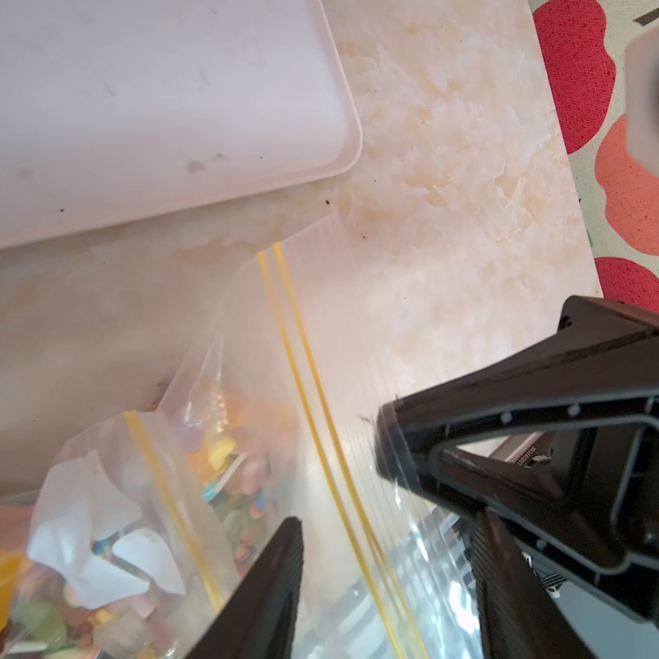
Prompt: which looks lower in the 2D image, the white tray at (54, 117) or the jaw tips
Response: In the 2D image, the jaw tips appear lower than the white tray at (54, 117).

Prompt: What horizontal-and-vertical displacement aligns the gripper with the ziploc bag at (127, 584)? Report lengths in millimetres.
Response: About 89 millimeters left and 47 millimeters down.

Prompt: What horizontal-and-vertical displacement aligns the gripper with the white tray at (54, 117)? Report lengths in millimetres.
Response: About 172 millimeters left and 91 millimeters up.

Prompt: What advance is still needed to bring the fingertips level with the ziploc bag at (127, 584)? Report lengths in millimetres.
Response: Still 14 millimeters.

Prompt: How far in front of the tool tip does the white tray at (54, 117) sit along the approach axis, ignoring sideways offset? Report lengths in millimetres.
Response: Around 156 millimeters forward.

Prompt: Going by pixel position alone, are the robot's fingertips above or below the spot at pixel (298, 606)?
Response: In the image, the robot's fingertips are above the spot at pixel (298, 606).

